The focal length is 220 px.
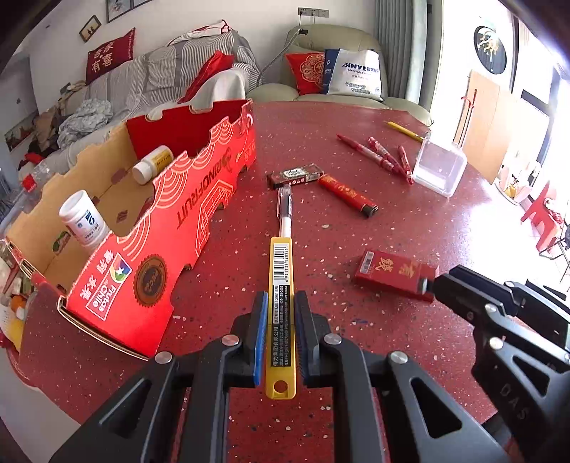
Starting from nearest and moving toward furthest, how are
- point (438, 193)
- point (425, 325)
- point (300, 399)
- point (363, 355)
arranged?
1. point (363, 355)
2. point (300, 399)
3. point (425, 325)
4. point (438, 193)

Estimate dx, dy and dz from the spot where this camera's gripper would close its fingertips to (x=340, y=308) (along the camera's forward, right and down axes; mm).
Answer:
(24, 46, 14)

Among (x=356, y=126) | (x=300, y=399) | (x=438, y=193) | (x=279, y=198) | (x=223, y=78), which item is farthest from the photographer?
(x=223, y=78)

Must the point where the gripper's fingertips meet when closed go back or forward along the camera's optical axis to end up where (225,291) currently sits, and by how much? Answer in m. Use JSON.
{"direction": "forward", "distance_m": 0.036}

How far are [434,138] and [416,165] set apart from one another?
0.051 metres

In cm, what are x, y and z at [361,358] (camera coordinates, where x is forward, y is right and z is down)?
(6.6, 2.9, 4.1)

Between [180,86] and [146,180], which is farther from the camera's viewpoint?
[180,86]

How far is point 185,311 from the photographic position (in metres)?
0.155

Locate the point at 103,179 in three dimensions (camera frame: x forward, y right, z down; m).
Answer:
(0.263, -0.289, -0.105)

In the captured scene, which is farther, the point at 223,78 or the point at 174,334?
the point at 223,78

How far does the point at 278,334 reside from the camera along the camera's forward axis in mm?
108

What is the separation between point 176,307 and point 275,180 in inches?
6.66

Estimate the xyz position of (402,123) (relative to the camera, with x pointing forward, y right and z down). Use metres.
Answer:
(0.457, 0.335, -0.325)

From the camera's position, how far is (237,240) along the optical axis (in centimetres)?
20.1

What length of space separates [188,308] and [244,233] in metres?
0.087

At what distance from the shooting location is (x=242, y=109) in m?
0.211

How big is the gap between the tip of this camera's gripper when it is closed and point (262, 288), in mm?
40

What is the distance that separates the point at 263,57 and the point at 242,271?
195.4cm

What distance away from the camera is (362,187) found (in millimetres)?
252

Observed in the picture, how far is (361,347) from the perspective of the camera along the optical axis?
0.438 ft

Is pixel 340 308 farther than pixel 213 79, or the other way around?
pixel 213 79

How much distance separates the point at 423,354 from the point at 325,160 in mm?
271

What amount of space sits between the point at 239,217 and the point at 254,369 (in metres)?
0.171

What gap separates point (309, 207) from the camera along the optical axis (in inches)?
8.94

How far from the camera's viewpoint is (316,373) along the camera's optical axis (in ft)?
0.219

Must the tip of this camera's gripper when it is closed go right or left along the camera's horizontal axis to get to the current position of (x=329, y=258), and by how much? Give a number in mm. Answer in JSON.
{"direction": "right", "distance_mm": 43}

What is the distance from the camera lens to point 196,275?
177mm
